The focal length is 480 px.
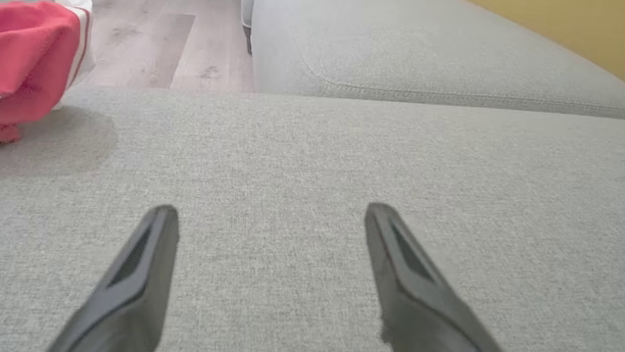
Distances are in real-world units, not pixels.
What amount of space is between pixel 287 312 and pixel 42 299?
0.352ft

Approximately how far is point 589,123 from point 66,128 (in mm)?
478

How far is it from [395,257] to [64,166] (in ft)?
0.850

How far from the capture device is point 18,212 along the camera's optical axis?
243 mm

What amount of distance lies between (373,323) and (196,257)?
89 millimetres

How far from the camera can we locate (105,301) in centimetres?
7.4

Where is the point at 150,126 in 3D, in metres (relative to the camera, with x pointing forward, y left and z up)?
(0.348, 0.120, 0.036)

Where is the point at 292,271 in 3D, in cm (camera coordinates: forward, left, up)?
(23.3, 1.0, -4.6)

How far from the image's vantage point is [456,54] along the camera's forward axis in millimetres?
733

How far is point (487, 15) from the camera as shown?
109.3 centimetres

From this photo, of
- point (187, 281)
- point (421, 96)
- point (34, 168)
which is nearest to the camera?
point (187, 281)

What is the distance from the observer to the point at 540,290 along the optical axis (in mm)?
246

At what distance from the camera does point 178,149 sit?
0.320 meters

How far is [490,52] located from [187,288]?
0.678m

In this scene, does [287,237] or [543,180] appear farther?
[543,180]

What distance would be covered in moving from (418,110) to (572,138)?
0.131 m

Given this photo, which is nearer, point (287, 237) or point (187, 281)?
point (187, 281)

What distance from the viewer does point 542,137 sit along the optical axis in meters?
0.417

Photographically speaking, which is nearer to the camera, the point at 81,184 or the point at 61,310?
the point at 61,310

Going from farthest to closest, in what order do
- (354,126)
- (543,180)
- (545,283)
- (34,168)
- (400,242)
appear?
(354,126) > (543,180) > (34,168) > (545,283) > (400,242)

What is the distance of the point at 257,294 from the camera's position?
0.217 meters

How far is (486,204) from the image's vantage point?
0.997ft

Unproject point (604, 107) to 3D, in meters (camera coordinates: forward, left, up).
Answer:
(0.713, -0.415, 0.097)
